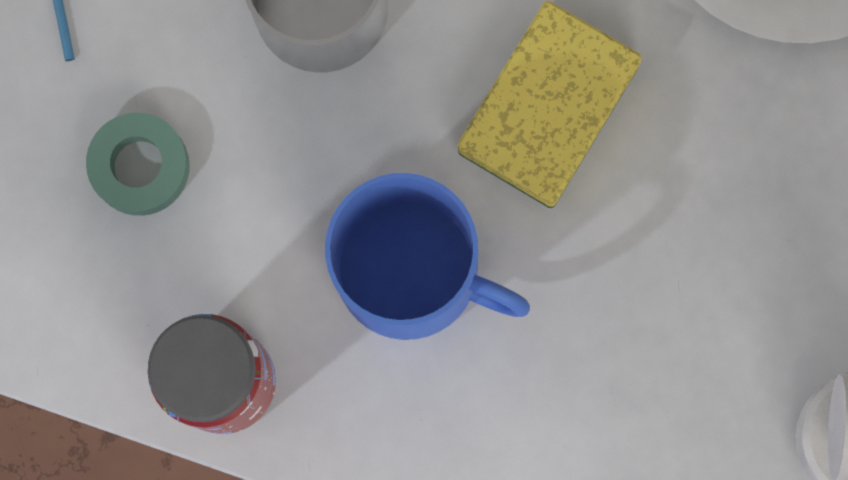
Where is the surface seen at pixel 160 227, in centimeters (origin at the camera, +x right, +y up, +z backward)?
(-16.3, 0.8, -137.8)

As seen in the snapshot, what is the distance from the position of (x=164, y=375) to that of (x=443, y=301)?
0.202 meters

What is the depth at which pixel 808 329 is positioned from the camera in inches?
53.61

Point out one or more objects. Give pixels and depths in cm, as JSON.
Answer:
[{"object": "mug", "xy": [409, 258], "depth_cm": 136.8}, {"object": "sponge", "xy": [549, 104], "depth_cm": 135.4}]

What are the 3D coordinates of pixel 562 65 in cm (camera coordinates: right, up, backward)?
(8.5, 10.7, -135.7)

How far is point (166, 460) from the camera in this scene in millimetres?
2039

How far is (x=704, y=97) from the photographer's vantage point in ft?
4.531

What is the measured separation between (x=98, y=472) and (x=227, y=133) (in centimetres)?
73.3

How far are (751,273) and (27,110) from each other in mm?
461

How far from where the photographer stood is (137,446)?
204.1 centimetres

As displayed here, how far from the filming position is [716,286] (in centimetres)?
136.6

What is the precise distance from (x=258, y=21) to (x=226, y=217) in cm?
13.5

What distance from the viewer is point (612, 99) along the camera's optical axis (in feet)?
4.442

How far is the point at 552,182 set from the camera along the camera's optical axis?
4.423ft

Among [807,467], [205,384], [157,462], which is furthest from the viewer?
[157,462]

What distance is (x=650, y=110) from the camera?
1.381 metres

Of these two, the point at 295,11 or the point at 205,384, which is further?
the point at 295,11

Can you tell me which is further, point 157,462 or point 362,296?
point 157,462
